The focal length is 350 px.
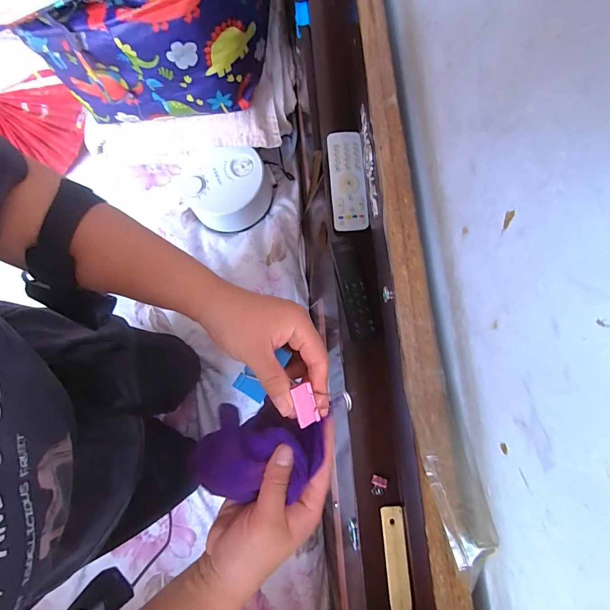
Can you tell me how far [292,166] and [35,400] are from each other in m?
0.755

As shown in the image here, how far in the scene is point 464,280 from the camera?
33.8 centimetres

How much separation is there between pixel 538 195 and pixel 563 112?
0.153 ft

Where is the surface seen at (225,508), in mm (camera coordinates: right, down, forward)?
(-67, 172, 300)

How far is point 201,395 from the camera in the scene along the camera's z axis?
2.619 feet

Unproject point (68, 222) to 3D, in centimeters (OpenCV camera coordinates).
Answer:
(-18.6, -6.5, 27.9)

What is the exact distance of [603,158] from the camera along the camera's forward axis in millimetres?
178

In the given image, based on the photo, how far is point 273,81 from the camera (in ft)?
2.644

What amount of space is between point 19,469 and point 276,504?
0.165m

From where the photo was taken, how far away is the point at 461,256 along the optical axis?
0.341m

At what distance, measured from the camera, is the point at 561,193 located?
20.9 cm

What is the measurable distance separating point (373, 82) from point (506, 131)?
24.2cm

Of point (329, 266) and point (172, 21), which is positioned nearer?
point (172, 21)

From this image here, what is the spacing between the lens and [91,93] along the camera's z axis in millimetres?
676

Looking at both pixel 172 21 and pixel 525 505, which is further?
pixel 172 21

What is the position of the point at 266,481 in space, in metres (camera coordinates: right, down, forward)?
(-0.029, 0.134, 0.270)

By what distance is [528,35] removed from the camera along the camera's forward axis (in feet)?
0.734

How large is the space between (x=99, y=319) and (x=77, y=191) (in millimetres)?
118

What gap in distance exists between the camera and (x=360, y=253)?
54.0 centimetres

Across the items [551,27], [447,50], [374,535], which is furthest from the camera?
[374,535]

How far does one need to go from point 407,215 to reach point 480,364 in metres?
0.183

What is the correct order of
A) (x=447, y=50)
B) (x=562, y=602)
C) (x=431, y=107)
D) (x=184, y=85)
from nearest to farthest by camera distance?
(x=562, y=602), (x=447, y=50), (x=431, y=107), (x=184, y=85)

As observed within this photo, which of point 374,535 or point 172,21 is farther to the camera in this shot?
point 172,21
